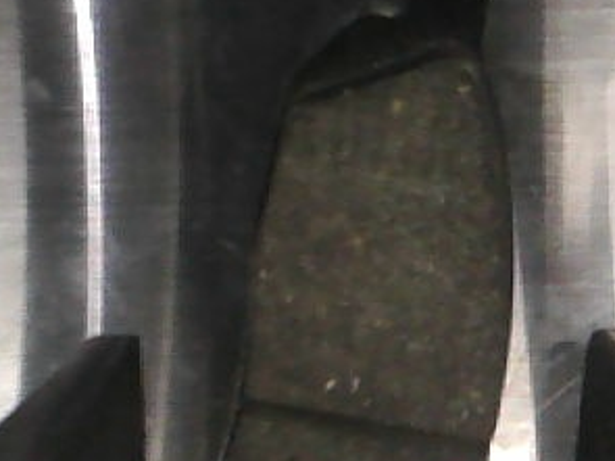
Work out how far the spot at 543,255 is from the camera's viewpoint. Report lengths in centimeters.
13.6cm
Along the viewing direction, how far away is the spot at 470,297? Report lengths in centimeters.
12.5cm
Can you tell me whether the spot at 217,78 or the spot at 78,449 is closer to the camera?
The spot at 78,449
Less than 6cm from the camera: is that where the spot at 48,224 is?
No
Estimate how far from the lens the spot at 353,128 is. Report lengths in centimeters.
12.1cm
depth from camera for the spot at 601,82
Report lengths in centimeters.
13.3cm
From the spot at 470,297, how far is the spot at 217,78? Report lengths in centimeters.
4.4cm
